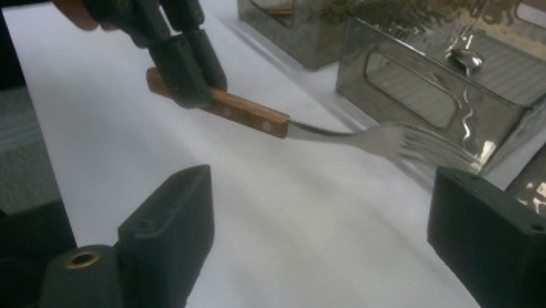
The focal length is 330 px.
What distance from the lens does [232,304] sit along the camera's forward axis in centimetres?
18.3

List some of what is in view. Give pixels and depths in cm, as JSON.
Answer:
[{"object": "held fork", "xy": [258, 118], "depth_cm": 19.1}]

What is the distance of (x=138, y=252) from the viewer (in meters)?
0.064

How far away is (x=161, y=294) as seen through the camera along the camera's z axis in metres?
0.067

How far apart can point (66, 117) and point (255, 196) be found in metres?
0.177

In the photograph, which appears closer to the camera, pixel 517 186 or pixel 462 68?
pixel 517 186

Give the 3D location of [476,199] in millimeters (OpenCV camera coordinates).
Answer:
(49, 11, 77)

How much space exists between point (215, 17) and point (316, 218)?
1.013ft

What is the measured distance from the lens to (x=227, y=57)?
359 millimetres

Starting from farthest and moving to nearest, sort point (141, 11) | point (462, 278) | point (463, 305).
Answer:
1. point (463, 305)
2. point (141, 11)
3. point (462, 278)

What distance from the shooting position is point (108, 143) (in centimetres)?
26.6

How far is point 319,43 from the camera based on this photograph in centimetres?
32.4

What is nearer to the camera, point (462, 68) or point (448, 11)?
point (462, 68)

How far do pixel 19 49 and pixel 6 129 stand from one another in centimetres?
106.0

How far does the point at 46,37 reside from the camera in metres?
0.369

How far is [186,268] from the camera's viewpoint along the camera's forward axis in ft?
0.252

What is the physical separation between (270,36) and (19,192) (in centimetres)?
105.6

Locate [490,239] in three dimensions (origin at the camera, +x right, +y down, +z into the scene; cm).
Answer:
(5.0, 2.0, 7.3)
